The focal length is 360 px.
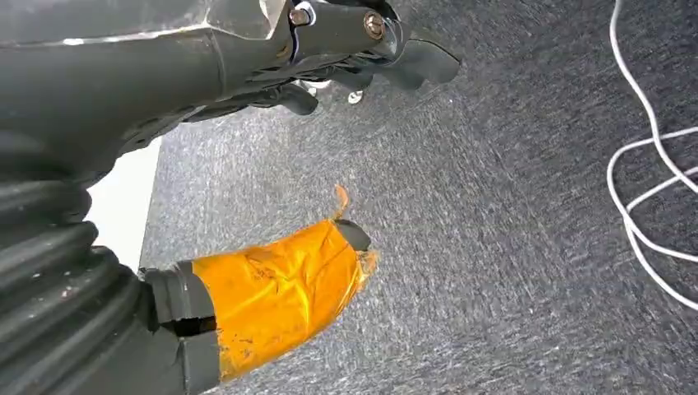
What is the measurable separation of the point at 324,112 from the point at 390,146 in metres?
0.31

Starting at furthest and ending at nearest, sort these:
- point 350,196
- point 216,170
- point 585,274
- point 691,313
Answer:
point 216,170 > point 350,196 > point 585,274 > point 691,313

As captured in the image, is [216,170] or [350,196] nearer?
[350,196]

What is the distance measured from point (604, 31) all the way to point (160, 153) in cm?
173.8

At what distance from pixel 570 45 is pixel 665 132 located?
0.845ft

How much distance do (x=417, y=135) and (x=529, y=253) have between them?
0.37 meters

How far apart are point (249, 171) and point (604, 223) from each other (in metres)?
0.98

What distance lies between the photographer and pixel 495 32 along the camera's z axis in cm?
82.1

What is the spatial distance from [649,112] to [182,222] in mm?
1346

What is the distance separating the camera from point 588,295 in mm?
518

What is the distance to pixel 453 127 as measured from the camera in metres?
0.78

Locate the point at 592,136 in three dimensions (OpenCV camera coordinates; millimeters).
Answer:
(419, -109, 607)

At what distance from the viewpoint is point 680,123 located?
1.761ft

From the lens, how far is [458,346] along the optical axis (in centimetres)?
59.6

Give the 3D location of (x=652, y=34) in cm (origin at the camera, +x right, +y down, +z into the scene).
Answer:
(52.5, -28.6, 61.1)

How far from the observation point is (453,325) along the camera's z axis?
0.61m

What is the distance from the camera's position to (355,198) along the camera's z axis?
869 mm

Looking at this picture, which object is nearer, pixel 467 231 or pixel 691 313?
pixel 691 313

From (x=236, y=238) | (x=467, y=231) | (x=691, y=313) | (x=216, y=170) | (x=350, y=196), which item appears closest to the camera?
(x=691, y=313)

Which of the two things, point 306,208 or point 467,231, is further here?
point 306,208

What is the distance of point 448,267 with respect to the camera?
66.2 centimetres

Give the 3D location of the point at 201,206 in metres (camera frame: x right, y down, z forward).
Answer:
(-0.528, 0.023, 1.286)

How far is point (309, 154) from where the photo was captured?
40.95 inches
